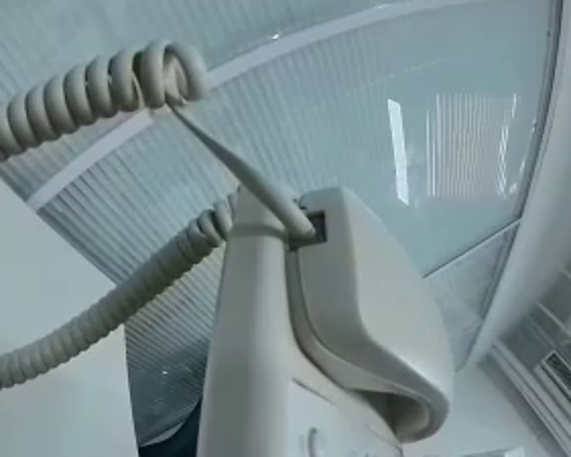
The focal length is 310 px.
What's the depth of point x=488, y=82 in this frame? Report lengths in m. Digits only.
0.852
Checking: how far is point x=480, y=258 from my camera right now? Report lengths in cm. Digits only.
141.2
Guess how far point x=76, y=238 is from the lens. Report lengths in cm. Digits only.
64.5
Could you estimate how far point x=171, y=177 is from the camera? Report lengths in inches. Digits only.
27.0
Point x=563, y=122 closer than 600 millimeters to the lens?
no
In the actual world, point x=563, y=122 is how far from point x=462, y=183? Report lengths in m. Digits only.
0.596
